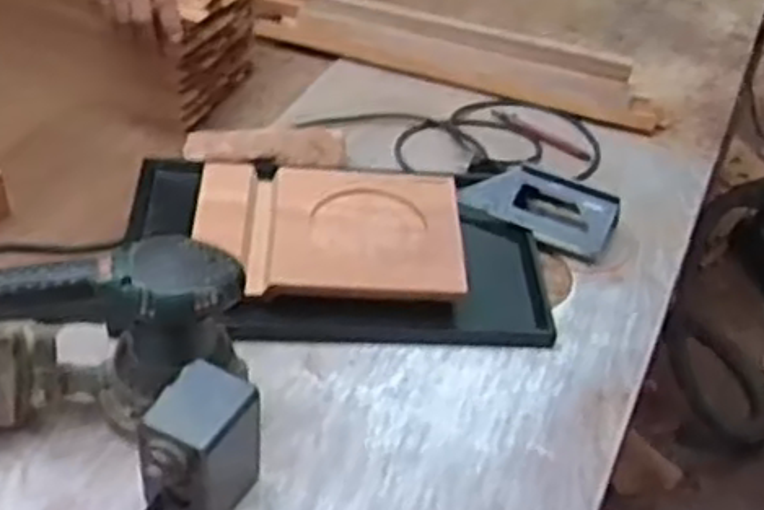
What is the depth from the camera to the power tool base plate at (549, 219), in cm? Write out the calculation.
Opposite edges: (460, 188), (608, 243)
Physical span across the view ≈ 16.5 cm
Span in pixels = √((608 − 460)² + (243 − 188)²) = 158 px
Focal length ≈ 1010 px
Distance = focal length × physical span / span in pixels = 1010 × 16.5 / 158 = 105.5 cm
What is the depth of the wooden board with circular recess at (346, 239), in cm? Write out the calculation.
Opposite edges: (192, 230), (462, 237)
Physical span across the view ≈ 25.9 cm
Span in pixels = √((462 − 192)² + (237 − 230)²) = 270 px
Distance = focal length × physical span / span in pixels = 1010 × 25.9 / 270 = 96.9 cm
